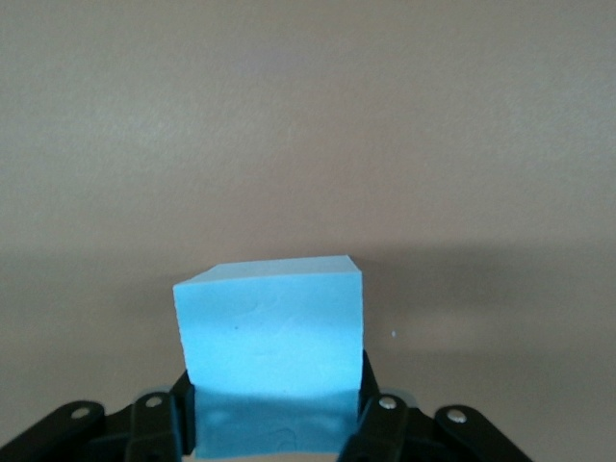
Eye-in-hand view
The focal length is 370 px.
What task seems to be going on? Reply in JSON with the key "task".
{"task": "gripping and holding a block"}
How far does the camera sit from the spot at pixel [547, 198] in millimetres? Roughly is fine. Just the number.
173
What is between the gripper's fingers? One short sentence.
A light blue block is between the gripper's two black fingers.
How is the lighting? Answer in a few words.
Dim, with soft shadows
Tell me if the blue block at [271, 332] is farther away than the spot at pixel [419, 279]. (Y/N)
N.
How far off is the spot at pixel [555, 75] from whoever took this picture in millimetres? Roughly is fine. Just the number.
168
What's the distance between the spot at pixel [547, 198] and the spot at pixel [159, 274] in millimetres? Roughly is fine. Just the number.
186
